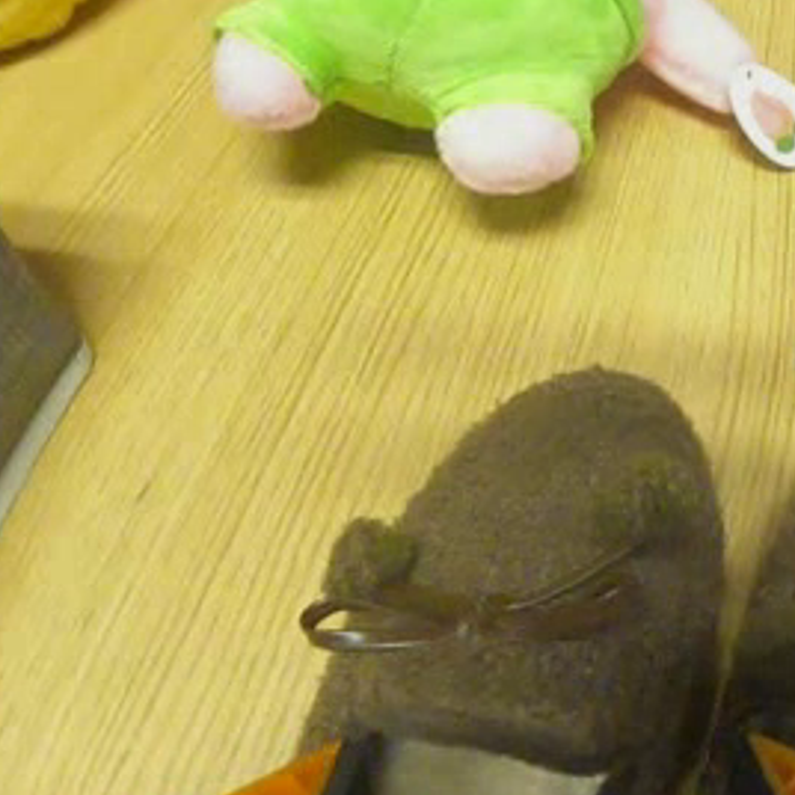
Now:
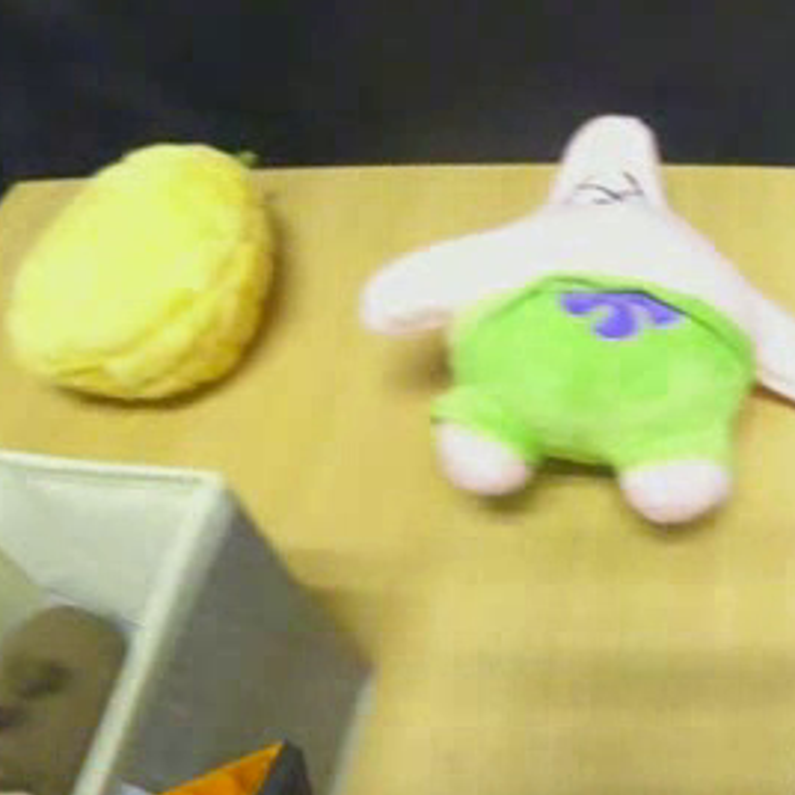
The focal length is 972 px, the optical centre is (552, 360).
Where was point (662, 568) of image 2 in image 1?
[484, 268]
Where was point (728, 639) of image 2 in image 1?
[550, 364]
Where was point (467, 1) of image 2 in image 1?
out of view
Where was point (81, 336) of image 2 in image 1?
out of view
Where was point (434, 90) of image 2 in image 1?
out of view
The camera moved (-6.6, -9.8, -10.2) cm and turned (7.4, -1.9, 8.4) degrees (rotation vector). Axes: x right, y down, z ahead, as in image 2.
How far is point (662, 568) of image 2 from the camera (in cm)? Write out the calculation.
Match in image 1: (484, 268)
Lens distortion: too large to triangulate
Depth by eye ~ 44.0 cm
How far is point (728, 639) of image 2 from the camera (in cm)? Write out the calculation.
Match in image 1: (550, 364)
Lens distortion: too large to triangulate
Depth by eye ~ 40.9 cm
